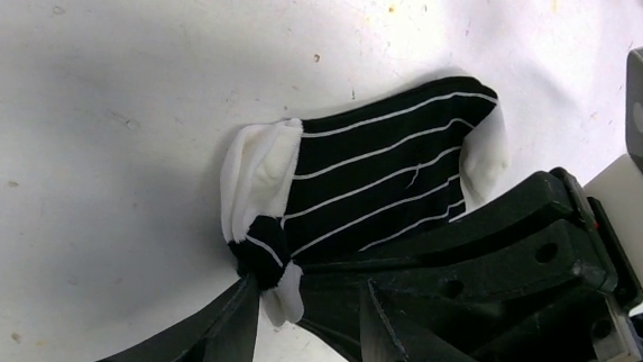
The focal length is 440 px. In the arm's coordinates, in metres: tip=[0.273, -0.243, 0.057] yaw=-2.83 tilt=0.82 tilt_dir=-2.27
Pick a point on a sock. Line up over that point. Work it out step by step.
Sock: pixel (319, 190)
Spot straight below the gripper: (253, 251)
Gap right in the picture ≈ 0.038 m
Gap up in the picture ≈ 0.014 m
Picture right, in the arm's axes = (cos(yaw), sin(yaw)) = (cos(-2.83), sin(-2.83)) = (-0.952, -0.307)
Picture up, in the arm's axes = (-sin(yaw), cos(yaw)) = (0.307, -0.952)
Move = gap right · picture right + gap up · picture up = 0.038 · (-0.952, -0.307) + 0.014 · (0.307, -0.952) = (-0.032, -0.025) m
Target = tip + move = (0.273, -0.243) + (-0.032, -0.025) = (0.241, -0.268) m
Length of the move = √((-0.032)² + (-0.025)²) = 0.041 m
Already lined up (within 0.02 m)? 0.041 ≥ 0.02, so no
